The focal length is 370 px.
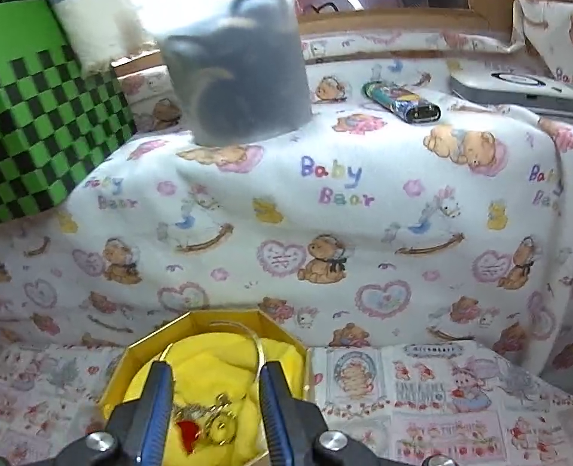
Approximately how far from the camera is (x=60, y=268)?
9.14 inches

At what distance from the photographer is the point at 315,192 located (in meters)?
0.185

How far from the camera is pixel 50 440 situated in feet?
0.617

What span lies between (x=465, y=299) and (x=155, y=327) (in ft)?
0.728

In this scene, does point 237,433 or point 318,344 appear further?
point 318,344

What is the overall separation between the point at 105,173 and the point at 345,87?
177mm

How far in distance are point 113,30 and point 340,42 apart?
160mm

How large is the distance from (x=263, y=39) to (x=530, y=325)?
0.253 meters

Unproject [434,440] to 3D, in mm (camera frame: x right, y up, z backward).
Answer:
(90, -111, -171)

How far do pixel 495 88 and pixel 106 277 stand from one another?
0.945ft

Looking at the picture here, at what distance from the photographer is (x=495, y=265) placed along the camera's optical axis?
0.199m

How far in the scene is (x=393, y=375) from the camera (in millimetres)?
214

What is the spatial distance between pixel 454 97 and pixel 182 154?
0.538 feet

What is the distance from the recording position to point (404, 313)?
9.09 inches

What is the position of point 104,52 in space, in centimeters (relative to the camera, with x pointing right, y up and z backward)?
(-10.9, 12.0, -19.3)

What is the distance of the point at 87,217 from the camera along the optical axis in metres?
0.206

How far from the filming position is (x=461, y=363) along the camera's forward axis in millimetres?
219

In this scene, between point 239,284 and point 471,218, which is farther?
point 239,284

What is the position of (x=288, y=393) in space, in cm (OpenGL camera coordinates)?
(0.2, -4.7, -10.1)

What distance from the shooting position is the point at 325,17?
28.2 cm

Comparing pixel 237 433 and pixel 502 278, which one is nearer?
pixel 237 433

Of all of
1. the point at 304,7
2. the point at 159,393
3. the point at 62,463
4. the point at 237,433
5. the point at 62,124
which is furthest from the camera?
the point at 304,7

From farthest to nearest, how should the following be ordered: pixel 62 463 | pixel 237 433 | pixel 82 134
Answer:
pixel 82 134 → pixel 237 433 → pixel 62 463
